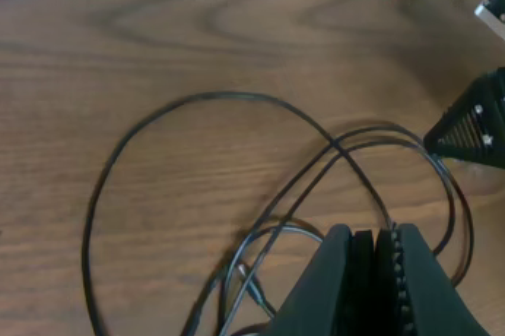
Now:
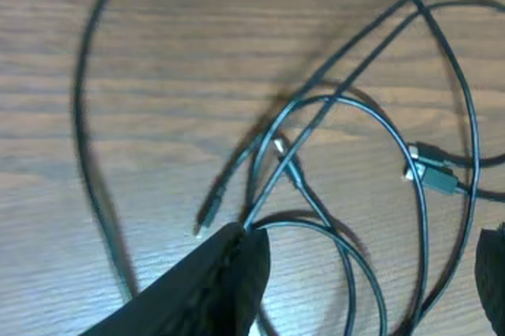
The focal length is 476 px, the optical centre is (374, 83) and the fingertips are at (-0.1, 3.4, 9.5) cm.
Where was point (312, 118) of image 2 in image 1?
[264, 246]
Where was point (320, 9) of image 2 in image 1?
[266, 163]
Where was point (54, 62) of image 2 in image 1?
[68, 228]
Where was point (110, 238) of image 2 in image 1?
out of view
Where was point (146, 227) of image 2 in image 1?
out of view
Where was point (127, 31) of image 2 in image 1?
[122, 197]
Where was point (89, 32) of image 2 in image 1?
[94, 202]
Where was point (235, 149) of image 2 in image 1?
[207, 279]
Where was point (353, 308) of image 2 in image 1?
out of view
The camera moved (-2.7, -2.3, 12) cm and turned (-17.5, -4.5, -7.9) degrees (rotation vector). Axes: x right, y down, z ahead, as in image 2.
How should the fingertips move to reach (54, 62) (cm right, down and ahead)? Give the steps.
Same point in image 1: (68, 228)
Lens distortion: small
Corrected for the turn = (68, 228) rotated by (17.5, 4.5, 7.9) degrees = (121, 39)
Parallax in x = 121 - 54 = 67 px
Pixels from centre = 121 - 374 = -253 px
Depth = (focal length * move right - pixels from centre * move ahead) / parallax = (476 * (-2.7) - (-253) * 12) / 67 = (-1285.2 - (-3036)) / 67 = 1750.8 / 67 = 26.1 cm
Right of the camera: about -17.7 cm
Down from the camera: about -1.2 cm
From the fingertips = (right, down, depth) - fingertips = (-17.7, -1.2, 26.1) - (-0.1, 3.4, 9.5) = (-17.6, -4.6, 16.6) cm
Between the fingers? no
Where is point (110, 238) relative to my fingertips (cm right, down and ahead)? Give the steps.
Same point in image 1: out of view, so can't triangulate
Depth: about 26.3 cm
Right of the camera: about -14.8 cm
Down from the camera: about 8.7 cm
From the fingertips = (right, down, depth) - fingertips = (-14.8, 8.7, 26.3) - (-0.1, 3.4, 9.5) = (-14.7, 5.3, 16.8) cm
Between the fingers? no
